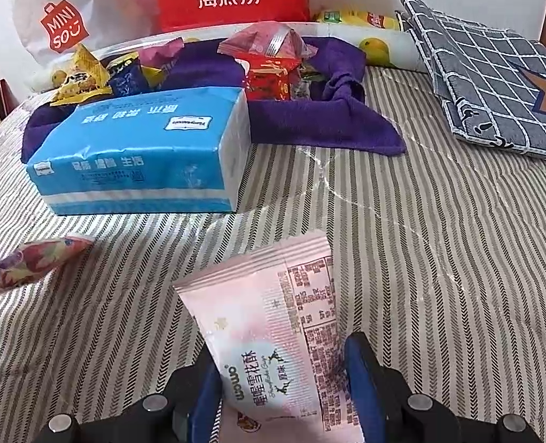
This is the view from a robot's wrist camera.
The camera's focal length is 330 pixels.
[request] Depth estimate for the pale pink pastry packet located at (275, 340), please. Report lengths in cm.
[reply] approximately 9.7 cm
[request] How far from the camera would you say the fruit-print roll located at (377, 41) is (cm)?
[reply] approximately 37.7 cm
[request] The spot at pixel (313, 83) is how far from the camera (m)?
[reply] approximately 0.336 m
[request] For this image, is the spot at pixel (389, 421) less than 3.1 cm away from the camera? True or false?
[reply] false
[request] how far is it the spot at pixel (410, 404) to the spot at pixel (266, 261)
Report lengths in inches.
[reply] approximately 2.4 in
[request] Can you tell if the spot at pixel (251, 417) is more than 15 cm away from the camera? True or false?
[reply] false
